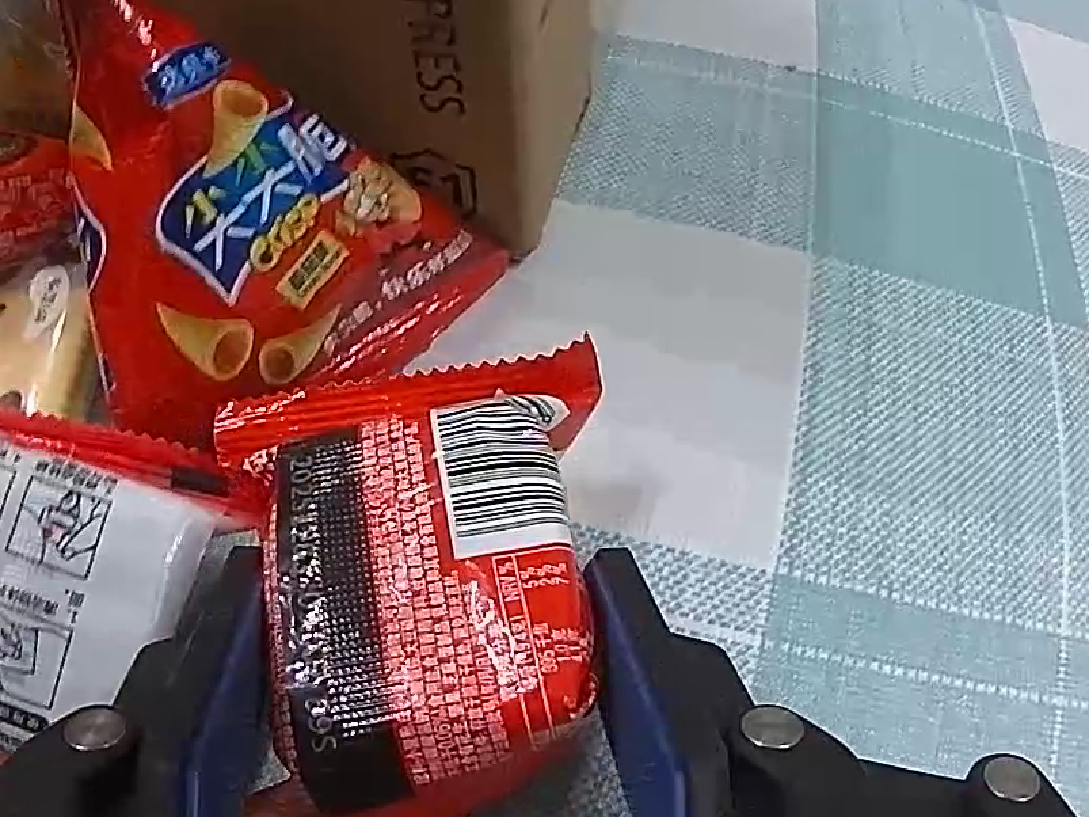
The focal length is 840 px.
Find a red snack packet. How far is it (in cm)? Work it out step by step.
Pixel: (251, 246)
Endpoints: (103, 362), (292, 100)
Apparent size = sqrt((292 - 103)^2 + (362 - 100)^2) = 323 px
Actual size ≈ 6.0 cm
Distance from the camera = focal length * actual size / apparent size = 840 * 6.0 / 323 = 15.6 cm
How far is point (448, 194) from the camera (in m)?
0.17
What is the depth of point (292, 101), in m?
0.15
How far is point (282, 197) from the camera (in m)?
0.15
